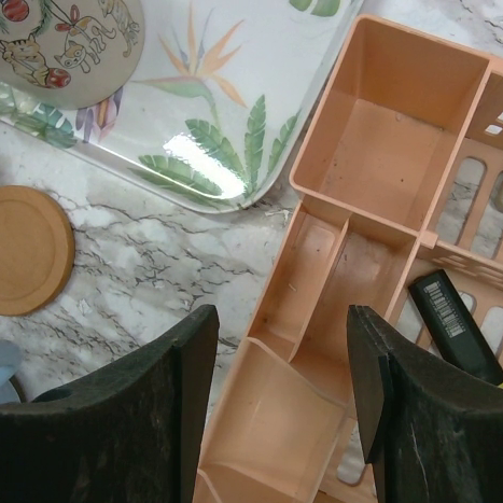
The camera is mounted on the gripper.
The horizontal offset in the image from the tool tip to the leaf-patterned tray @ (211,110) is 0.050 meters left.
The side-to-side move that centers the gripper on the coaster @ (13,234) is 0.190 meters left.
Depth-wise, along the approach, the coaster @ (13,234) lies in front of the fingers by 0.120 meters.
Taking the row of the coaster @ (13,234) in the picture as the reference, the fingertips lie below it.
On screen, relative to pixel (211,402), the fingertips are higher.
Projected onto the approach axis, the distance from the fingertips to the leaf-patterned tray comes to 0.174 meters.
